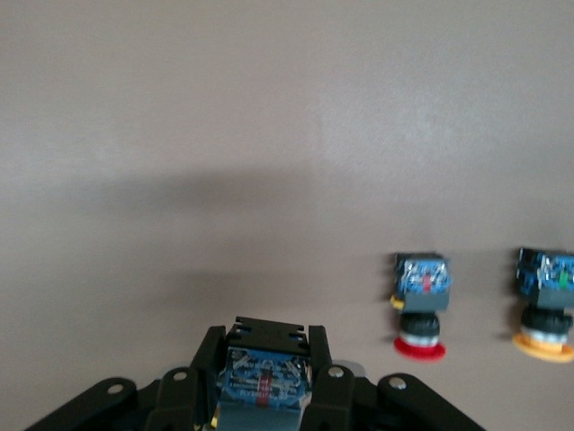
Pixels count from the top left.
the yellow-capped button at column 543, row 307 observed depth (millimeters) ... 247
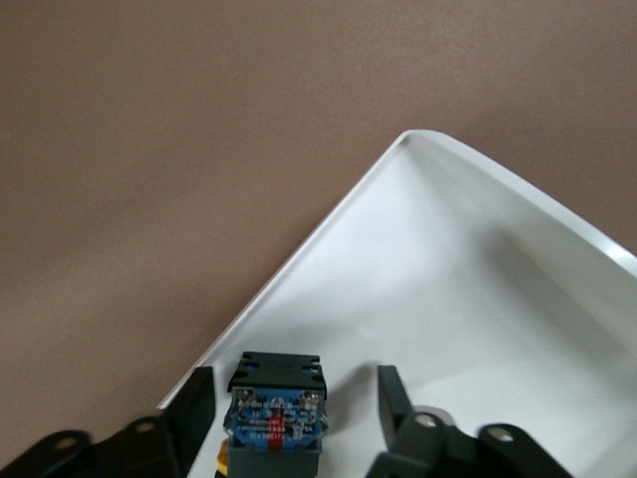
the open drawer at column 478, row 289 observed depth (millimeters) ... 160
